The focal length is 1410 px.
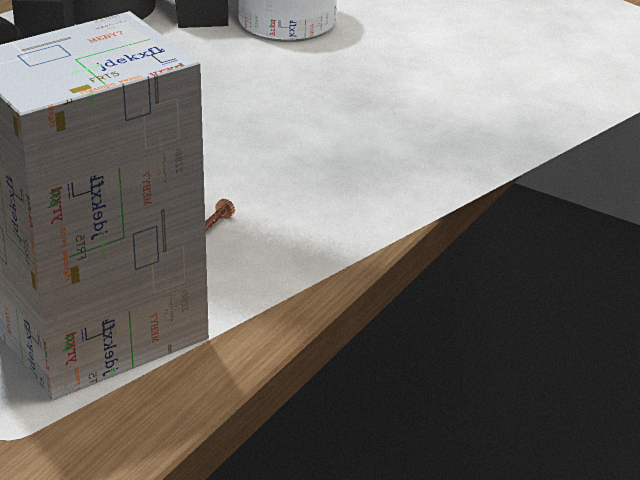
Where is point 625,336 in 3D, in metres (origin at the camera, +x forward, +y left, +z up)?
(2.181, -0.473, -0.149)

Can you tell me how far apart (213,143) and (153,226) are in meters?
0.237

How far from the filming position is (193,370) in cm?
72.4

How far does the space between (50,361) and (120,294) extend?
4.7cm

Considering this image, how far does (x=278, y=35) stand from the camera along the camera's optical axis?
40.69 inches

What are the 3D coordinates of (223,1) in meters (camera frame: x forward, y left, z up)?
(1.048, 0.072, 0.177)

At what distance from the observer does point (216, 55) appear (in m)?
1.020

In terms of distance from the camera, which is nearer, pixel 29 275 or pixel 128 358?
pixel 29 275

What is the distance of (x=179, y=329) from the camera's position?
2.392ft

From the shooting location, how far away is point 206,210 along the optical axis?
33.43 inches

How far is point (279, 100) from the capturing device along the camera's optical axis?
966mm

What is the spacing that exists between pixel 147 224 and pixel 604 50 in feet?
1.578

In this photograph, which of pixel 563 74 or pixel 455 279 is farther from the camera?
pixel 455 279

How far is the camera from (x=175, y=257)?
70.3cm

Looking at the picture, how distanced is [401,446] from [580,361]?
1.118ft

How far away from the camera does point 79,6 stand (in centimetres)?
104.8

